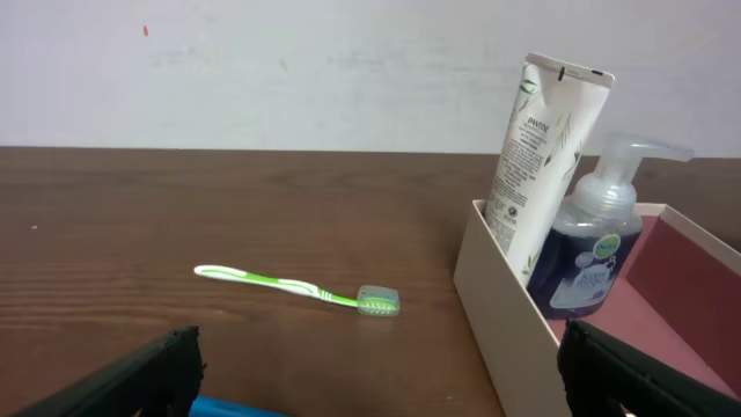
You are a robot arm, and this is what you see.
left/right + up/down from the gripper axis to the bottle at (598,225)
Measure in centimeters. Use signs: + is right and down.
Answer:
(+17.0, +6.3)
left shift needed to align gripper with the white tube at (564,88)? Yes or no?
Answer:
No
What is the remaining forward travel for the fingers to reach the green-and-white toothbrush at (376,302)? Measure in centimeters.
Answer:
18.1
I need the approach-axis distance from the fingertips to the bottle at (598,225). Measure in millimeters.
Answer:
178
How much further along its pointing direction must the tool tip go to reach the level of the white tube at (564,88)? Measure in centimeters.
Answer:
17.5
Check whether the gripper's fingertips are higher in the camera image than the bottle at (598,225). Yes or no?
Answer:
No
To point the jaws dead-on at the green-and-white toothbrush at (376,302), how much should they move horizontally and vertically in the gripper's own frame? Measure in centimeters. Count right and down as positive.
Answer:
(+0.4, +13.9)
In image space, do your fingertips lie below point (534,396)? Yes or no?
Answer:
No
